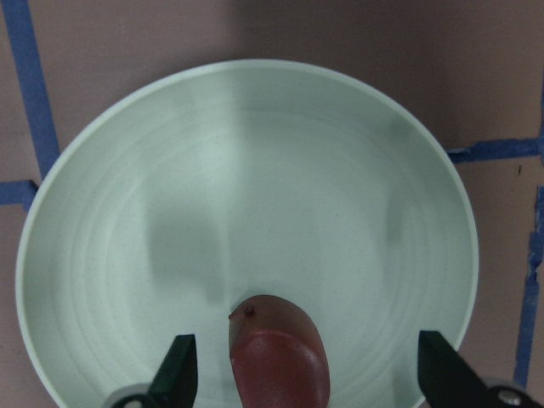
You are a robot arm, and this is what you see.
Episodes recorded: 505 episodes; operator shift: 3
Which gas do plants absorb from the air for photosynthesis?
Carbon dioxide
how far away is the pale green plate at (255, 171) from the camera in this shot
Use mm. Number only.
179
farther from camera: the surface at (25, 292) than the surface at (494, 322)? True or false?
False
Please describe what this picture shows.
The picture shows a glossy, dark red, rounded object on a pale green plate, with two black gripper fingers at the bottom edge and a brown surface marked with blue tape beneath.
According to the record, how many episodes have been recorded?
505 episodes
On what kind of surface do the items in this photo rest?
A brown surface marked with blue tape.
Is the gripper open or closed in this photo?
The gripper is open.
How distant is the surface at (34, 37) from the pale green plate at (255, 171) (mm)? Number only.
103
